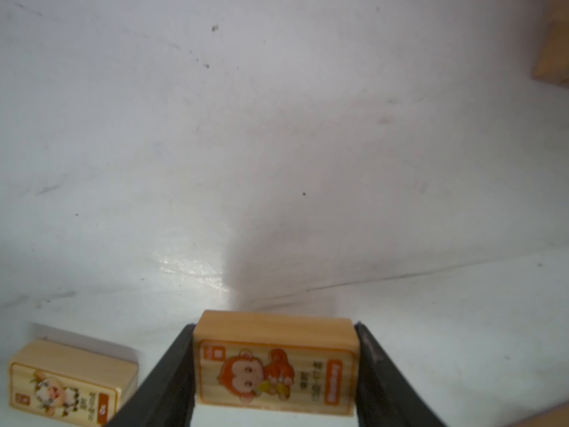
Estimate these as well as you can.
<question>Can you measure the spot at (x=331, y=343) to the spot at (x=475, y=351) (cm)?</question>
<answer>Roughly 9 centimeters in a straight line.</answer>
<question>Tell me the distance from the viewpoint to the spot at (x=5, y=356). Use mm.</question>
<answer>The camera is 132 millimeters from the spot at (x=5, y=356).</answer>
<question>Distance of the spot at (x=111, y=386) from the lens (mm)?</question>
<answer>119 millimeters or so.</answer>
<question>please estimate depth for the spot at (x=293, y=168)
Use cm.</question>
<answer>Approximately 11 centimeters.</answer>
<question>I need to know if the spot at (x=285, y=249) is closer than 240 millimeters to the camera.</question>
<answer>yes</answer>
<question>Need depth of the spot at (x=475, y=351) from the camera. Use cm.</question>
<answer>Around 12 centimeters.</answer>
